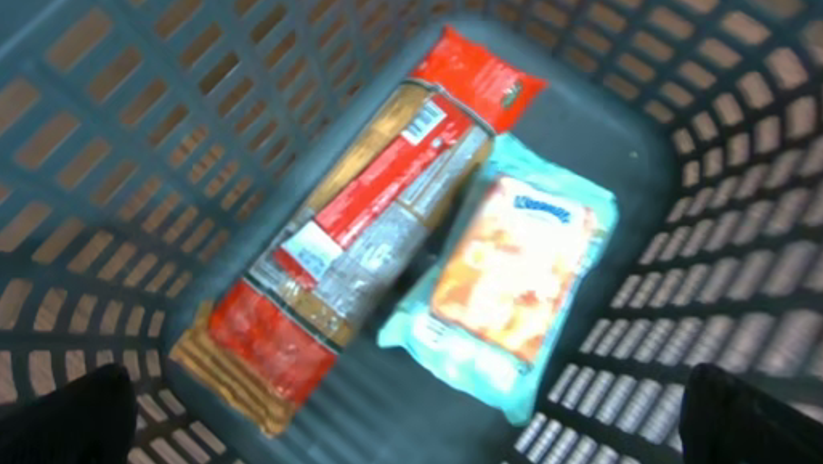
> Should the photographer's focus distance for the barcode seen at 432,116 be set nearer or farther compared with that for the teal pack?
Farther.
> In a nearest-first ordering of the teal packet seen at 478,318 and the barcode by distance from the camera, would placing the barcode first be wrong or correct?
Wrong.
